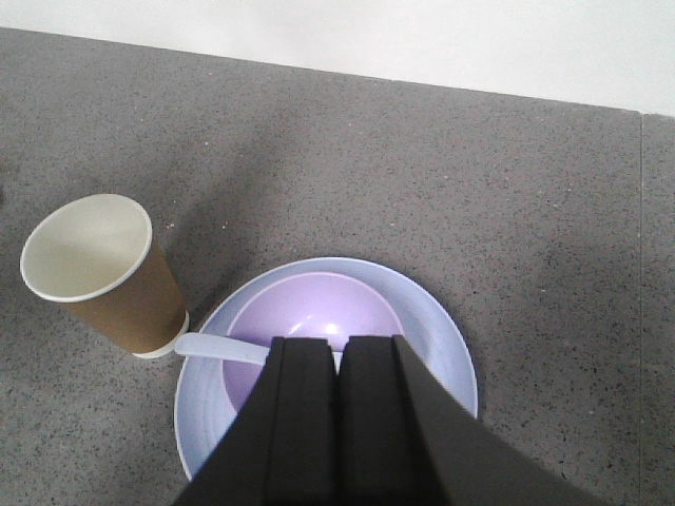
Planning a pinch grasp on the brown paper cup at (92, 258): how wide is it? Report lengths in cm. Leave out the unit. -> 8.3
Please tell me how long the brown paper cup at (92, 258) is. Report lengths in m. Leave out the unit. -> 0.127
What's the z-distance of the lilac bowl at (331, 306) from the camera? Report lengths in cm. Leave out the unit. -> 41.6
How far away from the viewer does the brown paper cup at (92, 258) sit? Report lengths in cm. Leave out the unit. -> 40.1
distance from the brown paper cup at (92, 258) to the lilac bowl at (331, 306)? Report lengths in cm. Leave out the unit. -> 18.7
